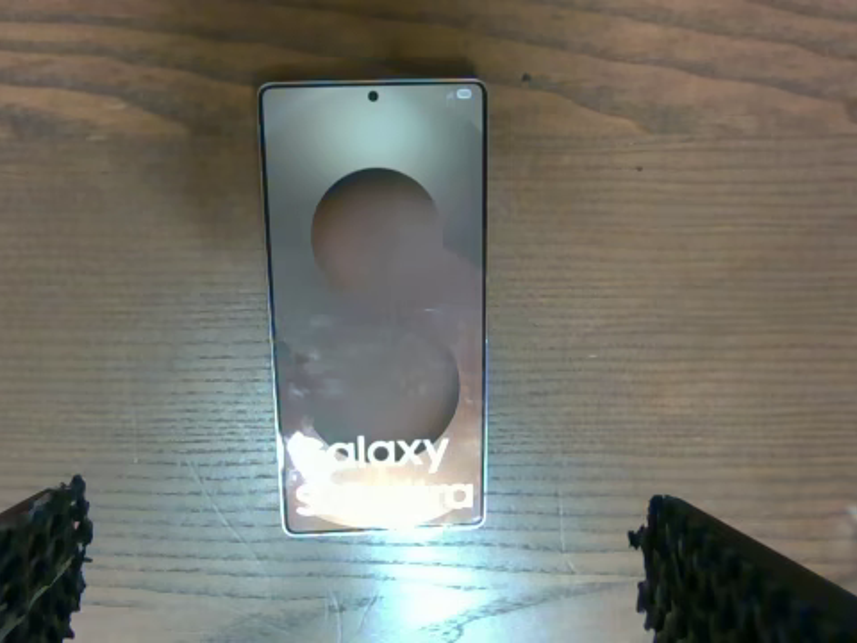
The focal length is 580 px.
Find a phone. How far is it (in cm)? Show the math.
Location: (374, 145)
Edge pixels: (372, 82), (381, 527)
Span in pixels = sqrt((381 - 372)^2 + (527 - 82)^2) = 445 px
Physical span ≈ 15.9 cm
Depth = focal length * physical span / span in pixels = 580 * 15.9 / 445 = 20.7 cm
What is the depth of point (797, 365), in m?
0.231
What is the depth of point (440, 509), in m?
0.220
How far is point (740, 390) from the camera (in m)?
0.231
